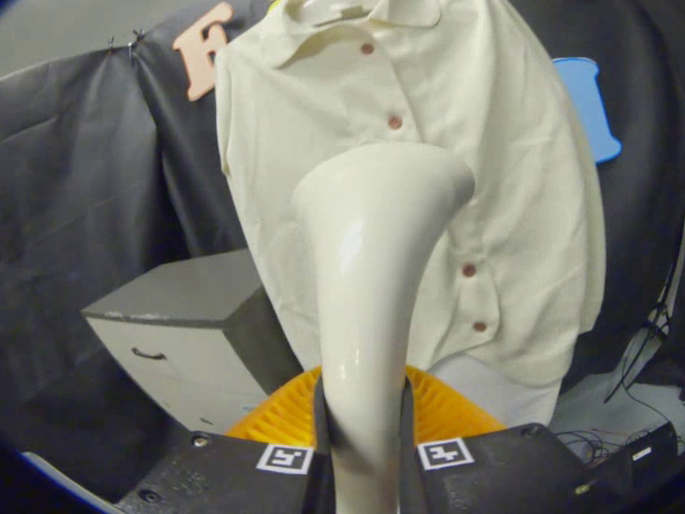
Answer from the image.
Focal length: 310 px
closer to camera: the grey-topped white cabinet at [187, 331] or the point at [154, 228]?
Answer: The grey-topped white cabinet at [187, 331]
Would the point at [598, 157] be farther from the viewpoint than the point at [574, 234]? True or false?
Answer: True
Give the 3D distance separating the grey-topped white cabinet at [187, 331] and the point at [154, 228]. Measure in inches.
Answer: Approximately 22.0 inches
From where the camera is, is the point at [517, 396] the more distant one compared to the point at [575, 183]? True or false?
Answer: True
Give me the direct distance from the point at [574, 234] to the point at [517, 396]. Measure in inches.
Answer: Approximately 10.0 inches
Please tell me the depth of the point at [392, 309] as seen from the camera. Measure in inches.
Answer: Approximately 4.4 inches
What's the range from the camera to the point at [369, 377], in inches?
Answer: Approximately 4.2 inches
